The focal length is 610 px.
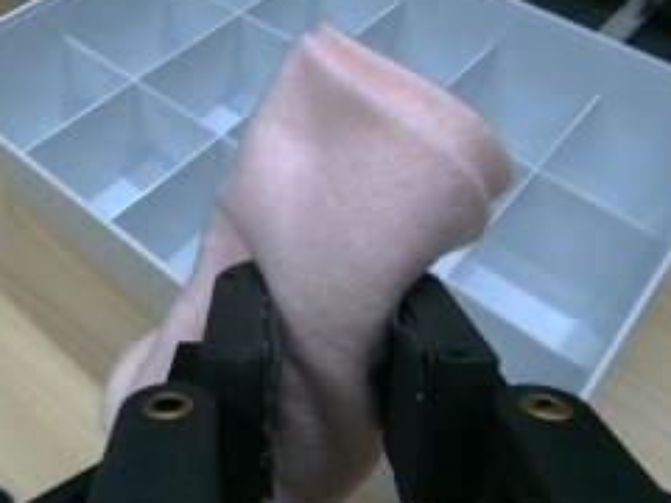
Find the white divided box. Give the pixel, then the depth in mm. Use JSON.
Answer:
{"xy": [655, 93], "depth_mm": 303}

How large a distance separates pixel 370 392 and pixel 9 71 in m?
0.29

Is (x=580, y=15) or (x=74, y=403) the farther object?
(x=580, y=15)

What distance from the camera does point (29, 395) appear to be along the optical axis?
0.843ft

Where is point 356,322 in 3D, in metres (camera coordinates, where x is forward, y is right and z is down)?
(0.088, 0.003, 0.010)

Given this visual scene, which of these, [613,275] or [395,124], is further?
[613,275]

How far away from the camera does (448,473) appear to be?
77 millimetres

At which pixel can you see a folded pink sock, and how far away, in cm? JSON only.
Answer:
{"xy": [350, 205], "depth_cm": 8.6}

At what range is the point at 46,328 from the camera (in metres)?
0.28

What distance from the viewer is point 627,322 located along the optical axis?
0.701 ft

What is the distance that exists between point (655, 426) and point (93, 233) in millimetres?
261

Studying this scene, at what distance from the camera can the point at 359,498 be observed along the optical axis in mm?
248

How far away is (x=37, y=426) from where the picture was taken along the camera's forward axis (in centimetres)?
24.9

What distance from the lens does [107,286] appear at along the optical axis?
29.4 cm

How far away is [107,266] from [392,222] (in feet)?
0.74

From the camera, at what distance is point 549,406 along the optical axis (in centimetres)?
7.3

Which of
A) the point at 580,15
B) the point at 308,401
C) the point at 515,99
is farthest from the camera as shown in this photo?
the point at 580,15

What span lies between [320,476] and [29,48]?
29.1 centimetres

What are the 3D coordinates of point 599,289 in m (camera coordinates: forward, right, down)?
(0.307, 0.126, 0.019)
